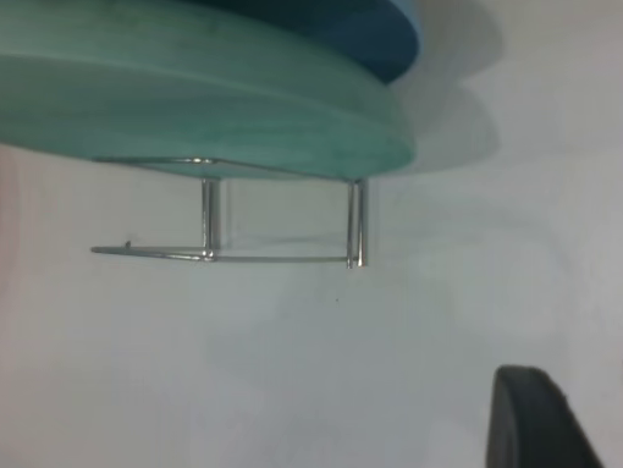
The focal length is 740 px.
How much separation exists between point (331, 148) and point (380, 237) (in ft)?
0.310

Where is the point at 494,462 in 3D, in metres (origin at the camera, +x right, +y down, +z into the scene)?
(0.031, 0.038, 0.126)

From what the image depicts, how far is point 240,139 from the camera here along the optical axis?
26.4 cm

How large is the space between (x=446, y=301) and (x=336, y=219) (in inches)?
2.62

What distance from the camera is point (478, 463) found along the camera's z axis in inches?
12.93

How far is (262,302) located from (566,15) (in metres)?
0.194

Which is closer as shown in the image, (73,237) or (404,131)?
(404,131)

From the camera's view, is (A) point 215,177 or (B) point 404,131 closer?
(B) point 404,131

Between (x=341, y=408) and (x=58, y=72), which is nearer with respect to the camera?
(x=58, y=72)

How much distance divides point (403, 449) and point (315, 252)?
101 millimetres

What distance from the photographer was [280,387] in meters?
0.374

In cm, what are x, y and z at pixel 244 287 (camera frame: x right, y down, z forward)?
(-3.5, 2.8, 38.5)

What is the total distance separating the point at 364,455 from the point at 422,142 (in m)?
0.150

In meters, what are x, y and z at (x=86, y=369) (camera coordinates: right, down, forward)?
(-0.132, 0.079, 0.434)

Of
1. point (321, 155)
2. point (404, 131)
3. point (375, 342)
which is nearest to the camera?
point (404, 131)

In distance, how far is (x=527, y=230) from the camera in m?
0.321

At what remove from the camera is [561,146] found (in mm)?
316

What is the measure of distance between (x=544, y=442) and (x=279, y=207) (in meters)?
0.285

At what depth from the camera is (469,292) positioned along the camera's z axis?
33.2cm

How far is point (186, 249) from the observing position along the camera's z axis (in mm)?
403

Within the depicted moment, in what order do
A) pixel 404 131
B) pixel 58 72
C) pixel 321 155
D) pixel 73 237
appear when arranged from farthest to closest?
pixel 73 237 → pixel 321 155 → pixel 404 131 → pixel 58 72

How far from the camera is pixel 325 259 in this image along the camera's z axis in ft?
1.191

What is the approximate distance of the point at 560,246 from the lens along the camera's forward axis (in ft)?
1.033
